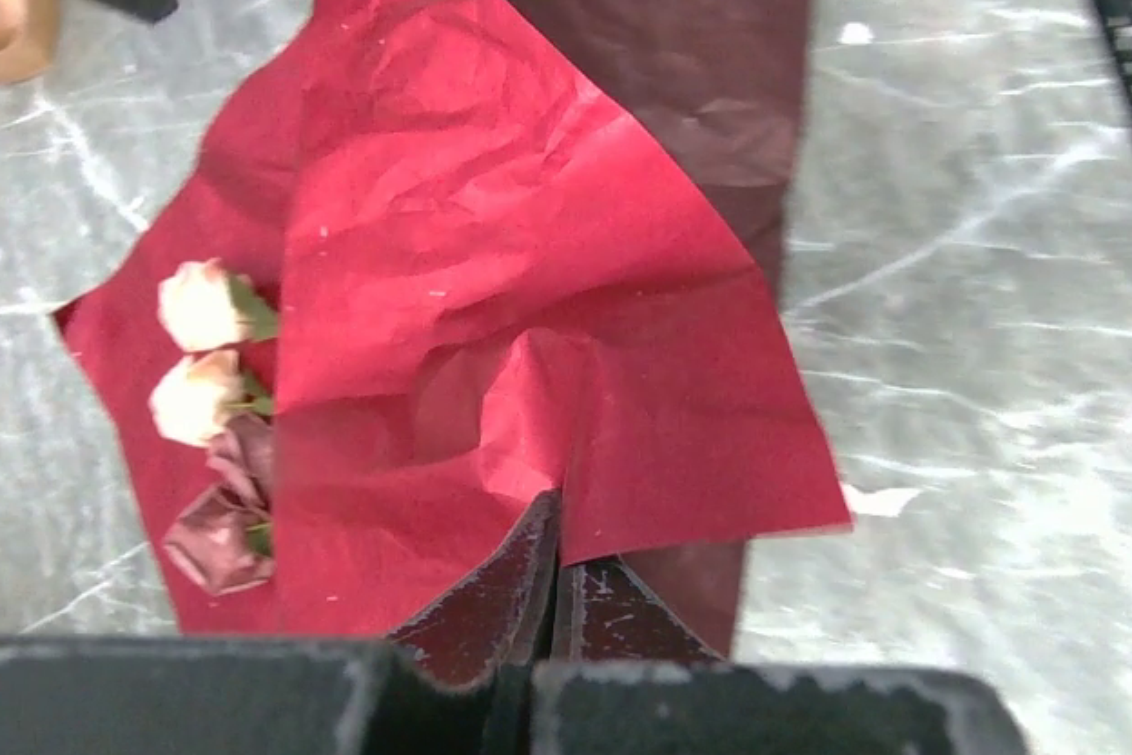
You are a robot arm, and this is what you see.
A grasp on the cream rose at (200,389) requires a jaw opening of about 0.036 m.
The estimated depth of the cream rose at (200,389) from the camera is 0.364 m.
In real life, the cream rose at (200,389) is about 0.054 m long.
